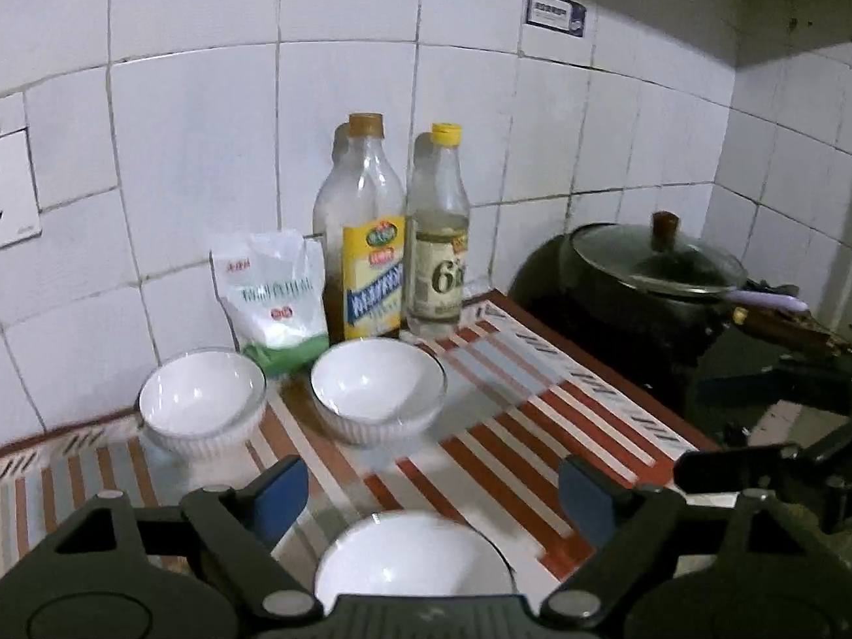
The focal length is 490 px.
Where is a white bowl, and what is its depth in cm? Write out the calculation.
Position in the image: (377, 389)
Edges: (314, 400), (446, 378)
Size in the image = √((446 - 314)² + (400 - 378)²) = 134 px
Physical size ≈ 11.8 cm
Depth = focal length · physical size / size in the image = 490 · 11.8 / 134 = 43.1 cm
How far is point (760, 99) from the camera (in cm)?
81.7
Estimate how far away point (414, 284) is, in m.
0.545
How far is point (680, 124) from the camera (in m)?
0.790
